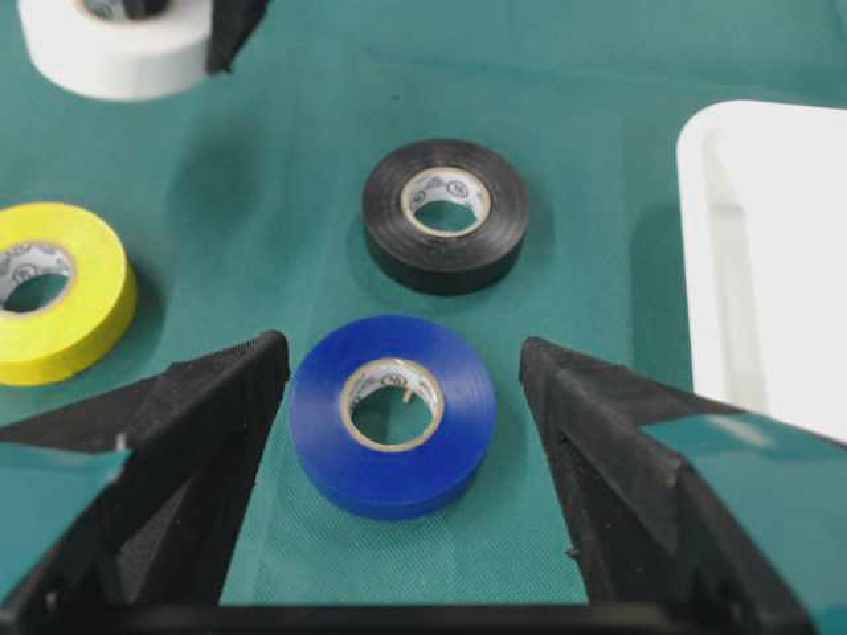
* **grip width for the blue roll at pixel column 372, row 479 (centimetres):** 7.3
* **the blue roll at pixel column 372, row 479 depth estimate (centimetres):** 29.1
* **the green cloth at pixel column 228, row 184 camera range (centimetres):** 38.1
